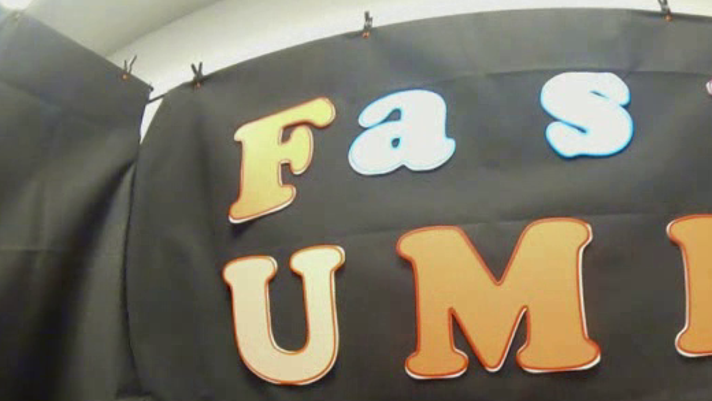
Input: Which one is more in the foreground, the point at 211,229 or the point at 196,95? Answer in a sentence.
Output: Of the point at 211,229 and the point at 196,95, nearest the camera position is the point at 211,229.
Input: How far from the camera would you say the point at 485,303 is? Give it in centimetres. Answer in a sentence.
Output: The camera is separated from the point at 485,303 by 75.0 cm.
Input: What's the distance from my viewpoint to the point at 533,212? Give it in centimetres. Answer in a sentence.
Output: The distance from the camera to the point at 533,212 is 79.1 cm.
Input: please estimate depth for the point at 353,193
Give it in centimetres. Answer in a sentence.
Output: From the lens, the point at 353,193 is about 96.5 cm away.
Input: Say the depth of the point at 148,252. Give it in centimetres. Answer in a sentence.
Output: Judging by eye, the point at 148,252 is 111.9 cm from the camera.
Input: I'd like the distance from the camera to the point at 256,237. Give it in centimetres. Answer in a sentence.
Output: Judging by eye, the point at 256,237 is 102.3 cm from the camera.
